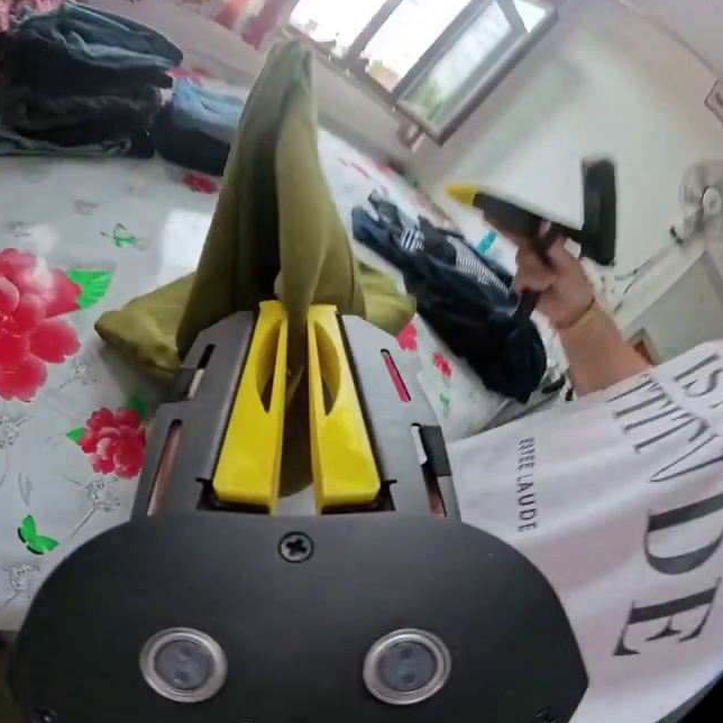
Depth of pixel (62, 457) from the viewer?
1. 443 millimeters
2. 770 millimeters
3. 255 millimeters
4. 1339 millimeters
3. 255 millimeters
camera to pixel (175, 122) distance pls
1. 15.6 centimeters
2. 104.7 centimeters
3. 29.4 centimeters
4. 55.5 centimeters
4. 55.5 centimeters
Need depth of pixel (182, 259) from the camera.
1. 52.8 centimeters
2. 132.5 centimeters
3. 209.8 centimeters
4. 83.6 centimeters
1. 52.8 centimeters
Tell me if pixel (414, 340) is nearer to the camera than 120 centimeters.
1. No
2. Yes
2. Yes
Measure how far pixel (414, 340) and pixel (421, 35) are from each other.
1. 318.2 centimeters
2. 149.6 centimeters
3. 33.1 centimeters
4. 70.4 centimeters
1. 318.2 centimeters
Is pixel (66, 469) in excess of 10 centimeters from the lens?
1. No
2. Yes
2. Yes
